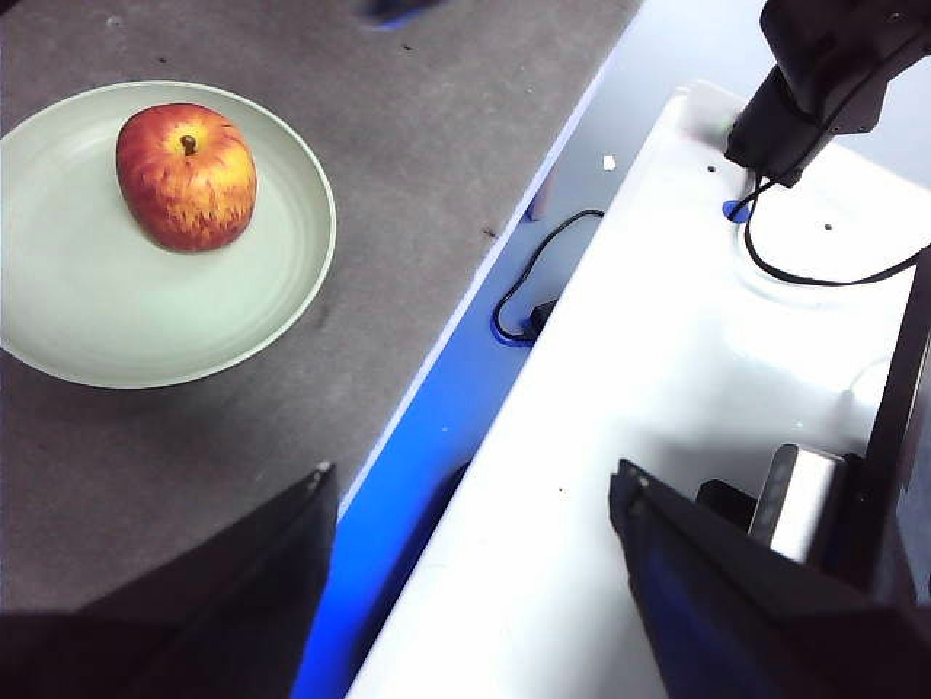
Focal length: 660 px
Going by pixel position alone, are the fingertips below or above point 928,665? Above.
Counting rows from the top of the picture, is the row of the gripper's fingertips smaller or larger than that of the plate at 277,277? Larger.
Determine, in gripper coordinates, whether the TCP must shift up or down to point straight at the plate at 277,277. Down.
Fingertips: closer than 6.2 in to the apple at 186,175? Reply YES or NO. NO.
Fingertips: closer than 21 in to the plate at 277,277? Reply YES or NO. YES.
